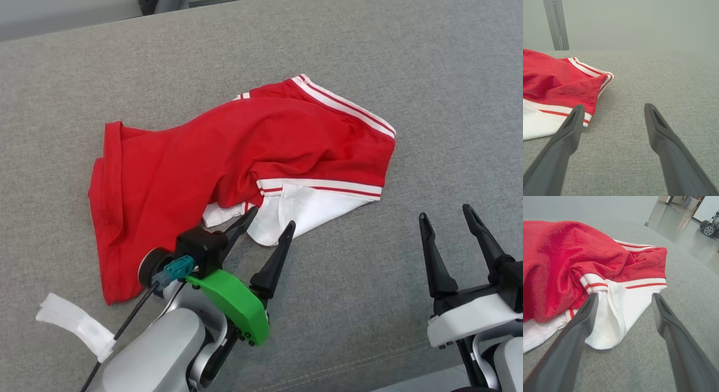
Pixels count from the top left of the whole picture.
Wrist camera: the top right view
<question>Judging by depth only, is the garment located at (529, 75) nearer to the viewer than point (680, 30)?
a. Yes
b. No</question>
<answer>a. Yes</answer>
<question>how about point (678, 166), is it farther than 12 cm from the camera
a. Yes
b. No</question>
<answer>b. No</answer>
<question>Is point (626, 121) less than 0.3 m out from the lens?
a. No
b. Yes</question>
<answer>b. Yes</answer>
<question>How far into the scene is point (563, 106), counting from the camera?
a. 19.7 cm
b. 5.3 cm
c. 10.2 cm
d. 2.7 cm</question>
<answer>a. 19.7 cm</answer>
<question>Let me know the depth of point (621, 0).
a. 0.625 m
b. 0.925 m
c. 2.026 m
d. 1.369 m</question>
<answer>a. 0.625 m</answer>
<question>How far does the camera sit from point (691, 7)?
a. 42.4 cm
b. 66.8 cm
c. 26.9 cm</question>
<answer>b. 66.8 cm</answer>
